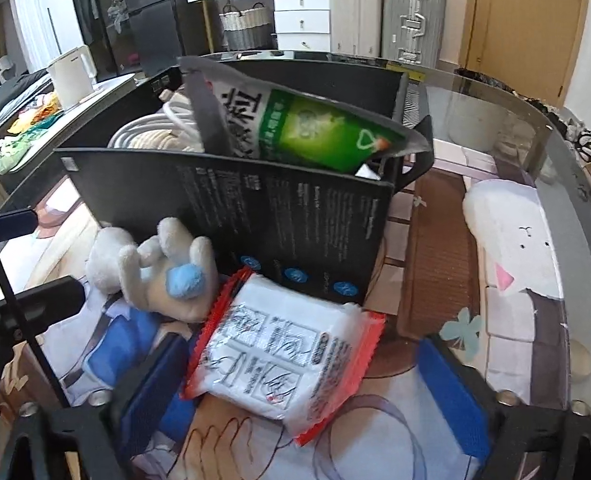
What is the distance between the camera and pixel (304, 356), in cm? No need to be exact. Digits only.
10
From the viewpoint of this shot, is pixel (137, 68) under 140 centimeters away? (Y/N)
N
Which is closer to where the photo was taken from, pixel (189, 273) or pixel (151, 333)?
pixel (189, 273)
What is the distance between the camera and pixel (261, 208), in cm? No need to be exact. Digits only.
10
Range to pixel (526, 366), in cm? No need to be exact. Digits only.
10
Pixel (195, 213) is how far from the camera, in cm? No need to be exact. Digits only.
12
